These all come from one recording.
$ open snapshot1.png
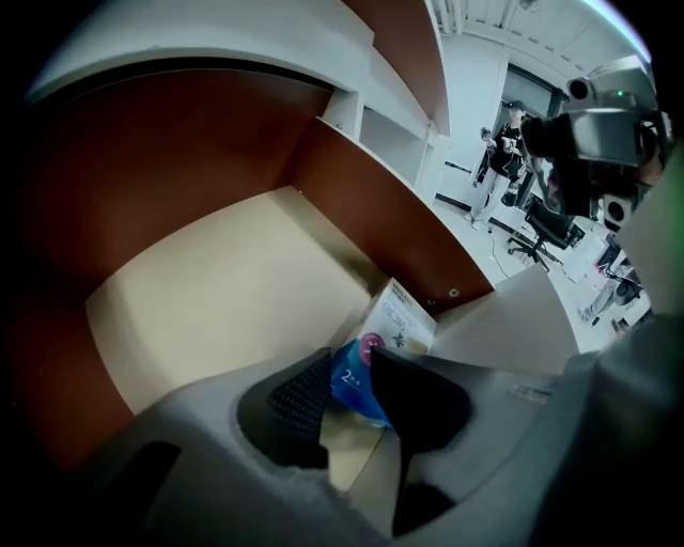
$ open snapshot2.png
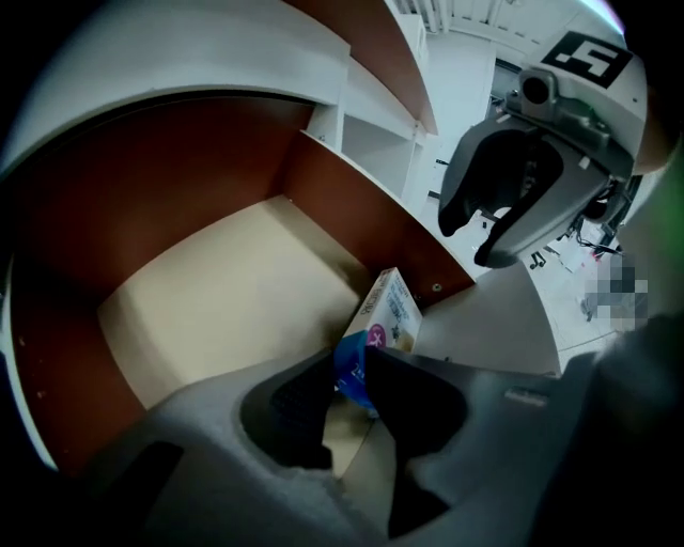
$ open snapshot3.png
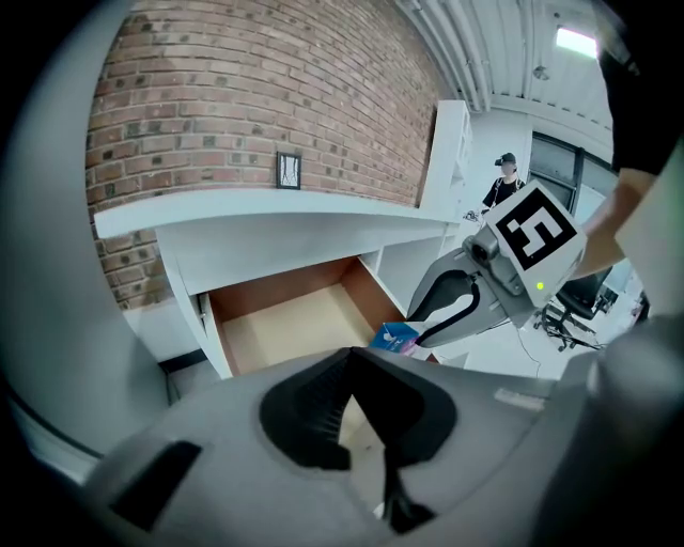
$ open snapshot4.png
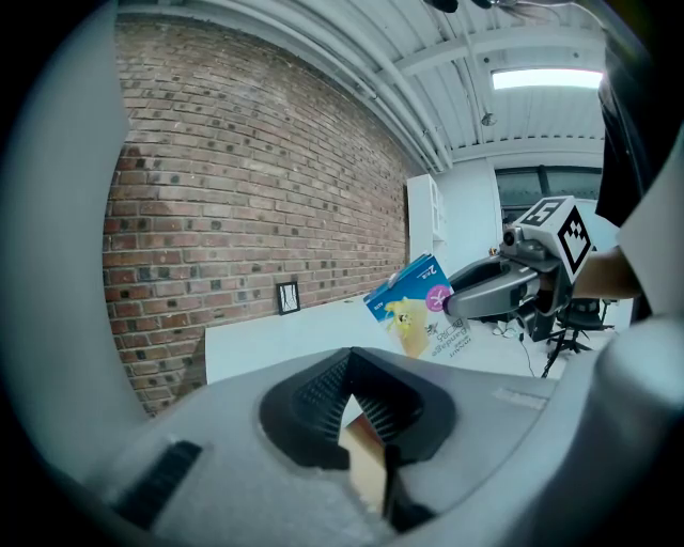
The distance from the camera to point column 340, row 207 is 1.021 m.
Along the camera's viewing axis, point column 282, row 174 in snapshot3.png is 0.583 m out.
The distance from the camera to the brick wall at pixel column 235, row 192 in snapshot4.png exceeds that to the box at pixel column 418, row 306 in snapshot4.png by 0.411 m.
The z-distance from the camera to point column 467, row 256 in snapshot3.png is 0.162 m.
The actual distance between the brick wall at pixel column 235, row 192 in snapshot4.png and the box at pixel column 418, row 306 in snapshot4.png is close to 0.783 m.
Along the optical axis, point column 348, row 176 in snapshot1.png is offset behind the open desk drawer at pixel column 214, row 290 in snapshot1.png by 0.053 m.
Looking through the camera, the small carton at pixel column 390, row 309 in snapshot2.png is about 0.159 m away.
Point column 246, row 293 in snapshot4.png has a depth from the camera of 0.633 m.
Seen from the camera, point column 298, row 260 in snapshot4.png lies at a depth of 0.821 m.
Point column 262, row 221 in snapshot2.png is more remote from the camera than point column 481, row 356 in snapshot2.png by 0.089 m.
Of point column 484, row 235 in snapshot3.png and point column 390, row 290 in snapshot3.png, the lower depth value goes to point column 484, row 235 in snapshot3.png.
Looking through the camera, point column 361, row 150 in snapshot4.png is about 1.157 m away.
